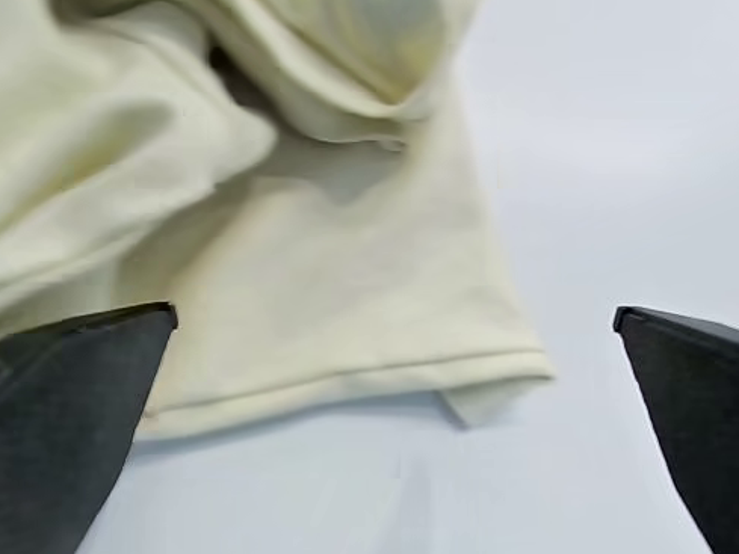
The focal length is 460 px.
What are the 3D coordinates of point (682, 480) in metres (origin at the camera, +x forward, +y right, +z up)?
(0.072, 0.052, -0.034)

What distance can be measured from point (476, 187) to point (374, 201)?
43mm

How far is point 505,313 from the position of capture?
0.487 feet

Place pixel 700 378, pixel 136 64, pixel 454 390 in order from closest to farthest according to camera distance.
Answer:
pixel 700 378 < pixel 136 64 < pixel 454 390

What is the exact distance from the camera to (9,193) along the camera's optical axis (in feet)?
0.29

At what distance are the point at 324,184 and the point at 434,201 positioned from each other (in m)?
0.04

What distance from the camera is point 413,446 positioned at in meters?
0.13

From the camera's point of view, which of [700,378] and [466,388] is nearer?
[700,378]

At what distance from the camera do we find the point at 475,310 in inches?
5.72

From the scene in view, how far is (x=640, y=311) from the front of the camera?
8.8 centimetres

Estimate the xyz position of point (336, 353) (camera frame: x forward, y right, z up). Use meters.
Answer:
(0.124, -0.009, -0.021)

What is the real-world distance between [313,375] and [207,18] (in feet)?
0.29

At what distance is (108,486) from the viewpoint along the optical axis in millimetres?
78

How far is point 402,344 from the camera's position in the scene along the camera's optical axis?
0.13 metres

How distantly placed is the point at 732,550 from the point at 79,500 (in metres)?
0.10

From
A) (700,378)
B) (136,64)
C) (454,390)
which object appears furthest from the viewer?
(454,390)

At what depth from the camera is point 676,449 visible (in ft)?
0.24

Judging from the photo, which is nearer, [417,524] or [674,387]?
[674,387]

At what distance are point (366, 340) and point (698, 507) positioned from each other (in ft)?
0.27

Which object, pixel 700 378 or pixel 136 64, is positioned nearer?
pixel 700 378

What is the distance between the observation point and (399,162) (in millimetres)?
149

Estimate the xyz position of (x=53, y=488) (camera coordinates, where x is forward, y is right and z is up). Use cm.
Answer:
(6.6, -4.4, -2.9)
